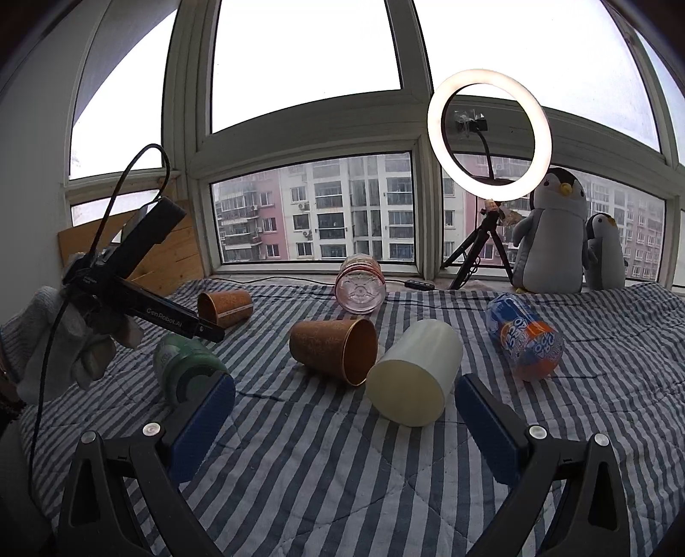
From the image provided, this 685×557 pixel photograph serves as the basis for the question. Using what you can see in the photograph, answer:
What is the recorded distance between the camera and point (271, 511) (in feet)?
0.47

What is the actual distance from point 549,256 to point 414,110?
431 millimetres

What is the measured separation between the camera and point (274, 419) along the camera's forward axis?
23.7cm

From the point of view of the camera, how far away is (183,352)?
0.675 ft

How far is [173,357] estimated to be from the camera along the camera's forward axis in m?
0.20

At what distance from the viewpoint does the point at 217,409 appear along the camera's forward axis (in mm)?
86

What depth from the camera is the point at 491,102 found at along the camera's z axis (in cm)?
38.5

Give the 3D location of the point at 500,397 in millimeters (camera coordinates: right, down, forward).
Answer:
(166, 106, 229)

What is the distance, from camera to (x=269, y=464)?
0.19 m

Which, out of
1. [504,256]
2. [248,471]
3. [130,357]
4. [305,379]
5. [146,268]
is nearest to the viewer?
[248,471]

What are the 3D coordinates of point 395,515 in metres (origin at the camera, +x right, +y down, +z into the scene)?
(0.037, 0.152, 0.135)

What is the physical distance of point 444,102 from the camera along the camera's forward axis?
37.7cm

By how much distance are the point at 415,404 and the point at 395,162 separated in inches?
22.39

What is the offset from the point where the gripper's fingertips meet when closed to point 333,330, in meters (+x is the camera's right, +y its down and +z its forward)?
(-0.011, -0.001, 0.145)

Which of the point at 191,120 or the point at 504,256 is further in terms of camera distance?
the point at 191,120

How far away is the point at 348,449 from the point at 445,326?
0.15m

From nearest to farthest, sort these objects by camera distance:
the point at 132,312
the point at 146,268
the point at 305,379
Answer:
1. the point at 132,312
2. the point at 305,379
3. the point at 146,268

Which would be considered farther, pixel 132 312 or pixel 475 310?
pixel 475 310

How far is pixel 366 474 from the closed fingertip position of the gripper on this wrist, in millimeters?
113

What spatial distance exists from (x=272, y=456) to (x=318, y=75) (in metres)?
0.78

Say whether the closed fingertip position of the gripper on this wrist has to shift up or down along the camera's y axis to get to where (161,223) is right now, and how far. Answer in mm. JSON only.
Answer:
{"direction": "up", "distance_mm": 98}

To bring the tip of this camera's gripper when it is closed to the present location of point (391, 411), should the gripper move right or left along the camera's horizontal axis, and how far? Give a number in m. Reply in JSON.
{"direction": "right", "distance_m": 0.043}

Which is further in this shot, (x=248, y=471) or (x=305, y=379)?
(x=305, y=379)

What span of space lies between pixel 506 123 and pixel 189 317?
646 millimetres

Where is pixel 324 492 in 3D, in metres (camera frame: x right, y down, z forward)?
(-0.015, 0.148, 0.161)

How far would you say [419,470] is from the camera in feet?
0.56

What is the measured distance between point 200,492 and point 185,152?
0.91 metres
